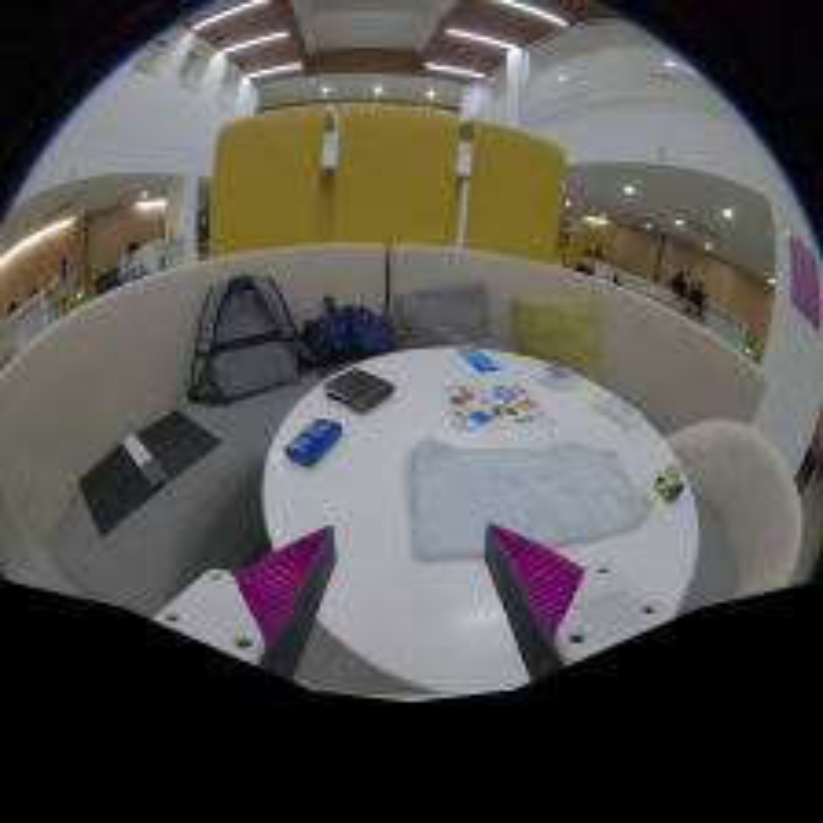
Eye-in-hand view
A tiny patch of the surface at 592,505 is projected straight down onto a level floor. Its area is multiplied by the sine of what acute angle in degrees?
88

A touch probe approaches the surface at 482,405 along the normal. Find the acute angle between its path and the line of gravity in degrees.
2

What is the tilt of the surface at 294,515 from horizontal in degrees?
0

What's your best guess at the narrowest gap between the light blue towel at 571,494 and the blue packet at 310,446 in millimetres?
128

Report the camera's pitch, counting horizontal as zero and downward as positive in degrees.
34

